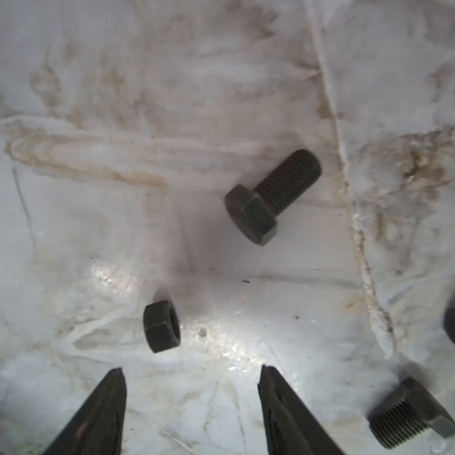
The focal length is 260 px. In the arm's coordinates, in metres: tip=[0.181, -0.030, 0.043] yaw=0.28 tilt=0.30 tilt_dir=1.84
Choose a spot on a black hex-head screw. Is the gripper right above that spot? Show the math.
Black hex-head screw: pixel (256, 206)
Where the gripper would land: (191, 325)
Gap right in the picture: about 0.026 m
Gap up in the picture: about 0.060 m
Picture right, in the arm's axes = (cos(yaw), sin(yaw)) = (cos(0.28), sin(0.28)) = (0.961, 0.276)
Picture up, in the arm's axes = (-sin(yaw), cos(yaw)) = (-0.276, 0.961)
Move = gap right * picture right + gap up * picture up = 0.026 * (0.961, 0.276) + 0.060 * (-0.276, 0.961) = (0.008, 0.065) m
New position = tip + move = (0.181, -0.030) + (0.008, 0.065) = (0.189, 0.035) m
Length of the move = sqrt(0.008^2 + 0.065^2) = 0.065 m
Lined up (within 0.02 m)? 0.065 >= 0.02, so no
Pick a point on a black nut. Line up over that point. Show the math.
Black nut: pixel (160, 313)
Where the gripper would land: (191, 325)
Gap right in the picture: about -0.015 m
Gap up in the picture: about 0.015 m
Picture right, in the arm's axes = (cos(yaw), sin(yaw)) = (cos(0.28), sin(0.28)) = (0.961, 0.276)
Picture up, in the arm's axes = (-sin(yaw), cos(yaw)) = (-0.276, 0.961)
Move = gap right * picture right + gap up * picture up = -0.015 * (0.961, 0.276) + 0.015 * (-0.276, 0.961) = (-0.019, 0.010) m
New position = tip + move = (0.181, -0.030) + (-0.019, 0.010) = (0.162, -0.020) m
Length of the move = sqrt((-0.019)^2 + 0.010^2) = 0.021 m
Lined up already (within 0.02 m)? 0.021 >= 0.02, so no
